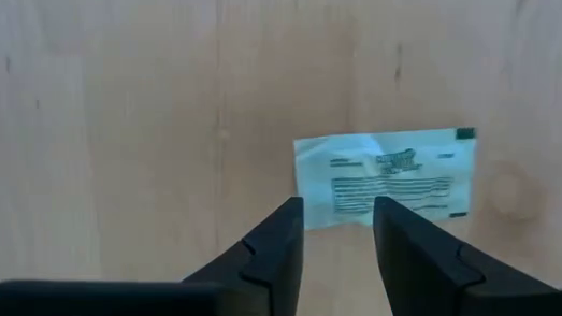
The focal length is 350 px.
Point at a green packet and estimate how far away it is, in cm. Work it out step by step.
Position in the image: (411, 167)
Endpoints: (297, 183), (473, 172)
Apparent size = √((473 − 297)² + (183 − 172)²) = 176 px
Actual size ≈ 6.5 cm
Depth = focal length × actual size / apparent size = 350 × 6.5 / 176 = 12.9 cm
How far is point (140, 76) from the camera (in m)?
0.124
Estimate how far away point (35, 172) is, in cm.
13.3
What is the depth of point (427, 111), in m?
0.123
